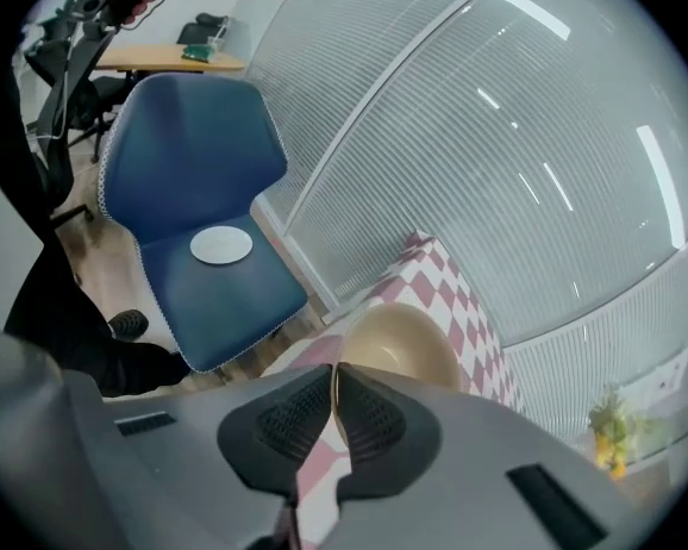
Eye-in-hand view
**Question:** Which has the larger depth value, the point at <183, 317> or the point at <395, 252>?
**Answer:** The point at <395, 252>, it's more distant.

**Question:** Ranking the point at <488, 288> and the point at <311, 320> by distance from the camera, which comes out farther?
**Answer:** The point at <311, 320> is further.

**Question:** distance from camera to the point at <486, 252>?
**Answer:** Somewhere near 22.0 inches.

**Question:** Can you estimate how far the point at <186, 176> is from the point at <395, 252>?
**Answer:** I'd say 29.9 inches.

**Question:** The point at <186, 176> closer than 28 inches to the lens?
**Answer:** Yes.

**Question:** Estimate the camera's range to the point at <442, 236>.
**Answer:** About 24.9 inches.

